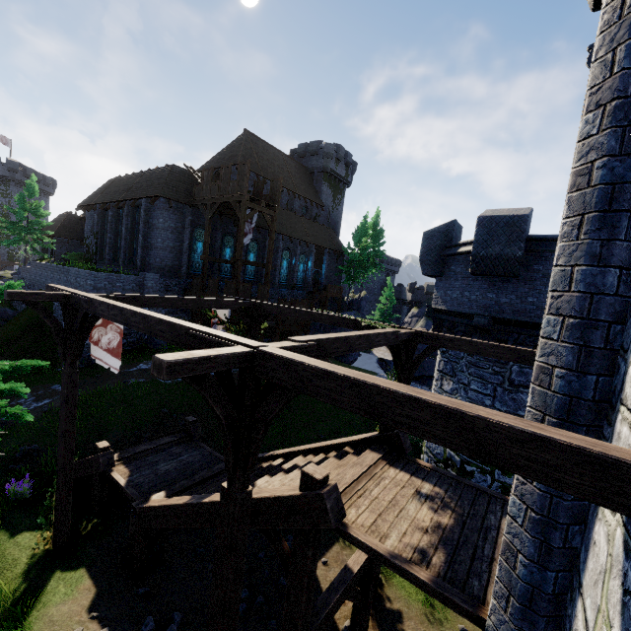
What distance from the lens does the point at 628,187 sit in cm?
273

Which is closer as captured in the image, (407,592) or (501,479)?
(407,592)

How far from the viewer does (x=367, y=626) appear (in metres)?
7.97

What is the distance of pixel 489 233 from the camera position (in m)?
9.71

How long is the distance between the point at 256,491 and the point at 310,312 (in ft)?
19.1

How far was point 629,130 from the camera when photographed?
2.73 m

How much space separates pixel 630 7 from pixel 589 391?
11.1ft

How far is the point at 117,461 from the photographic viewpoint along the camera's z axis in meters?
9.91

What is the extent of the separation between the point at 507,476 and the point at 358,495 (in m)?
7.58

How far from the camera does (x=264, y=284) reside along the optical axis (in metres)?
24.1

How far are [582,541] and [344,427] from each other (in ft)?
57.6

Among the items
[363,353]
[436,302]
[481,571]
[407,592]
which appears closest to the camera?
[481,571]

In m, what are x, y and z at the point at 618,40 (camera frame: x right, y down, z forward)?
(2.70, -2.45, 2.81)

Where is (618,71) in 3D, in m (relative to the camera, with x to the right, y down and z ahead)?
(2.67, -2.15, 2.78)

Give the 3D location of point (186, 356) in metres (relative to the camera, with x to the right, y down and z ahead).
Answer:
(-1.28, 0.41, 3.13)

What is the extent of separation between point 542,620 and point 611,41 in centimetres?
550

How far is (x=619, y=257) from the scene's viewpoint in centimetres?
278

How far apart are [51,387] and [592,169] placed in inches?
861

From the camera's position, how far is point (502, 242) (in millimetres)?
9508

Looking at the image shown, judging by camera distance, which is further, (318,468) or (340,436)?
(340,436)

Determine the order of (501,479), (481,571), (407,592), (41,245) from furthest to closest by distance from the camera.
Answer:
(41,245)
(501,479)
(407,592)
(481,571)

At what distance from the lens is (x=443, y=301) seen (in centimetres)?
1256
